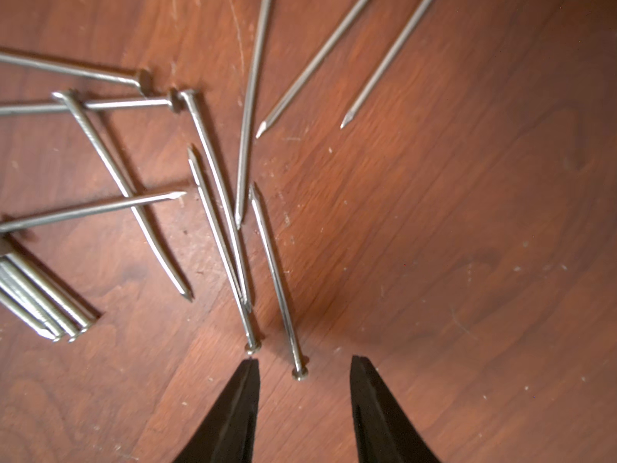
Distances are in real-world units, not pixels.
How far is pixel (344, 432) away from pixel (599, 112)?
Approximately 150 mm.
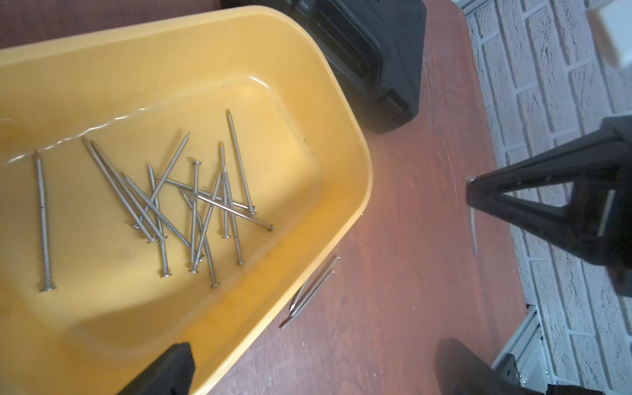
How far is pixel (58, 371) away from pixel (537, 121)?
Approximately 822 mm.
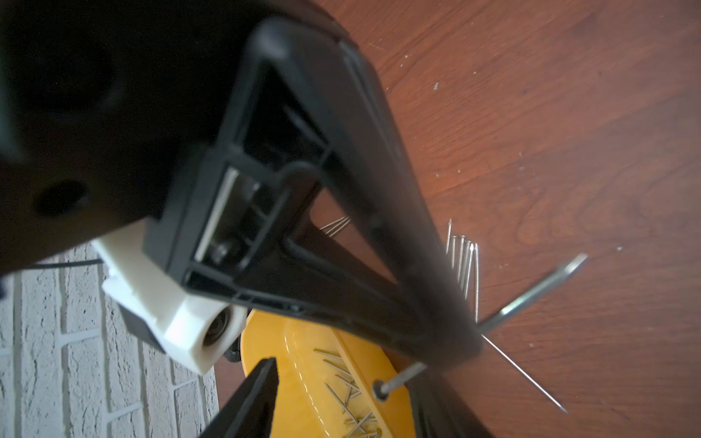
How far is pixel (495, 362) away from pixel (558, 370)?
Approximately 39 mm.
